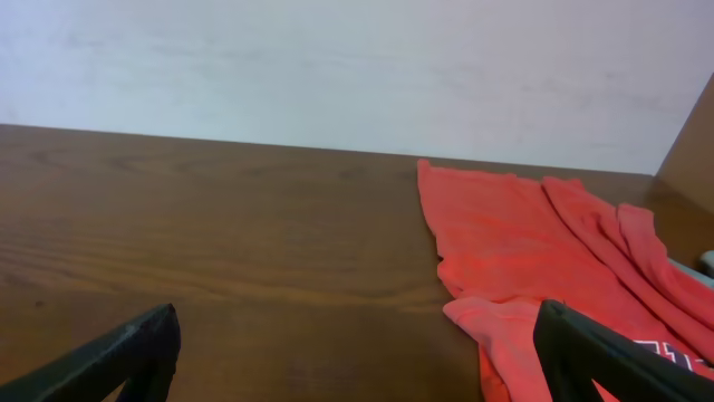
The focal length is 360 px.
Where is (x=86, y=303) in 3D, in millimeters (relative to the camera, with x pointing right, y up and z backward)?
(-222, -86, -298)

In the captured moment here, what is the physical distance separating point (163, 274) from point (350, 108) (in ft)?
1.179

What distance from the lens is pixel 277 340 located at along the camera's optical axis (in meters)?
0.284

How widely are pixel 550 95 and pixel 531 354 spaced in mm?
430

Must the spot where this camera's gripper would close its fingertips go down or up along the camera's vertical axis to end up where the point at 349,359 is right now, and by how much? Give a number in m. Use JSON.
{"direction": "down", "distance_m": 0.087}

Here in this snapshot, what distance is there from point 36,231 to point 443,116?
53.6cm

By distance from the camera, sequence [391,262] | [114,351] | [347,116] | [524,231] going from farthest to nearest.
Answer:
1. [347,116]
2. [524,231]
3. [391,262]
4. [114,351]

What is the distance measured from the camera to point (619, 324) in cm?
31.9

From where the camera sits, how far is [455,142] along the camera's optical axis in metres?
0.594

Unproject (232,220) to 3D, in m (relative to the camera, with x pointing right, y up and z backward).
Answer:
(-0.138, -0.024, -0.412)

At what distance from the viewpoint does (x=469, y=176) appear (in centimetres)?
54.0

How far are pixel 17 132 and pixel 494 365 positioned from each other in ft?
2.418

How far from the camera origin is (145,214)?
0.407m

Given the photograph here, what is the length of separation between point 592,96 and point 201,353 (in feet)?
2.059

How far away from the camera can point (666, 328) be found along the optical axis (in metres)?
0.322

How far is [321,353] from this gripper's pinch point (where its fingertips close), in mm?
201

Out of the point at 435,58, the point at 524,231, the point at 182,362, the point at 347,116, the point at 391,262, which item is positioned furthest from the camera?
the point at 347,116

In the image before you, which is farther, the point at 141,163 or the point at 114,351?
the point at 141,163

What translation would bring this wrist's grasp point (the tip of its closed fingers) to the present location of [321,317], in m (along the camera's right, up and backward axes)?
(-0.027, -0.065, -0.211)

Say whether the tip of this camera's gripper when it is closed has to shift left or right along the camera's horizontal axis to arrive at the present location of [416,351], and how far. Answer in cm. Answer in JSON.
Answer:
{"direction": "right", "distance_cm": 5.0}

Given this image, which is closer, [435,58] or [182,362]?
[182,362]

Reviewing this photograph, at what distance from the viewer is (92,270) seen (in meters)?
0.329

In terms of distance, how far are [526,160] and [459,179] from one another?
0.526 feet

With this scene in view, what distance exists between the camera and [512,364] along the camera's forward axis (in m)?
0.258

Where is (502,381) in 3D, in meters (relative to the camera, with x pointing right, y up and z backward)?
(0.104, -0.127, -0.251)

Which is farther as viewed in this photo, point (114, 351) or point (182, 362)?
point (182, 362)

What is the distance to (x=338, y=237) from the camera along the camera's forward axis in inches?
15.82
